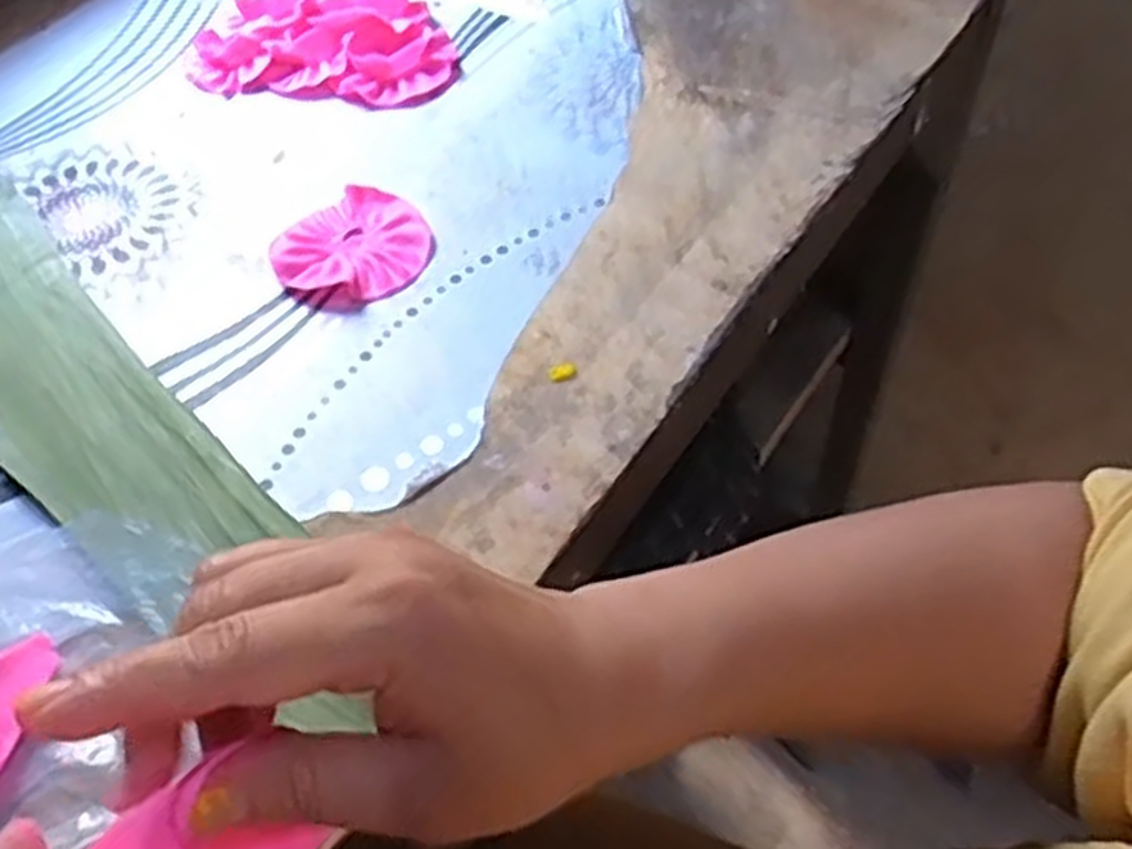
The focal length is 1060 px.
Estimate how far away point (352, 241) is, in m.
0.496
